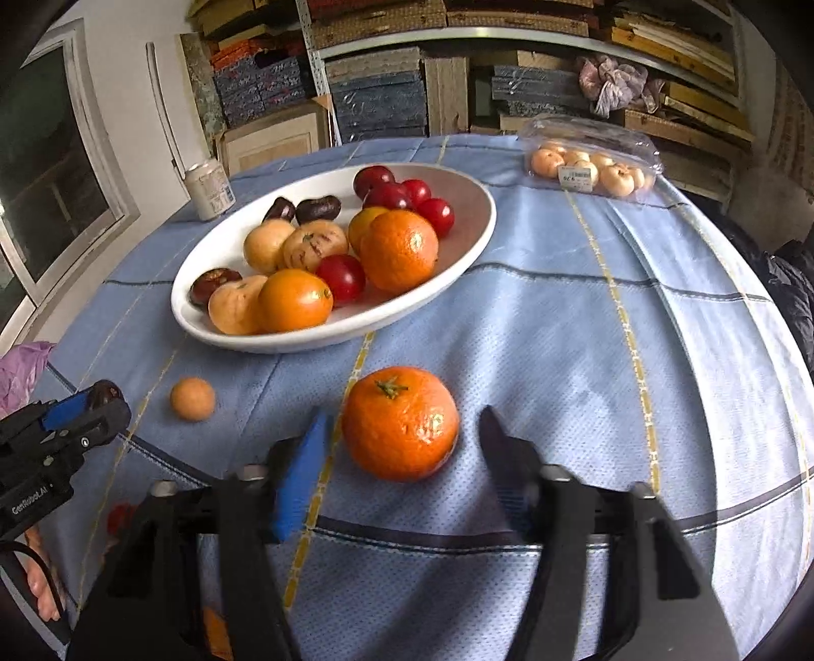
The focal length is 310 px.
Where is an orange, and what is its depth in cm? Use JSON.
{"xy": [400, 416], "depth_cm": 10.3}
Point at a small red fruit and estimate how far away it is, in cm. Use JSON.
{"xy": [436, 210], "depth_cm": 20.5}
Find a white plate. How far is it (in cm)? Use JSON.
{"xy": [374, 310], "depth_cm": 13.5}
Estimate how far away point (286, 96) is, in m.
1.05
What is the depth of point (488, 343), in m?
0.16
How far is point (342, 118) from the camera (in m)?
1.08
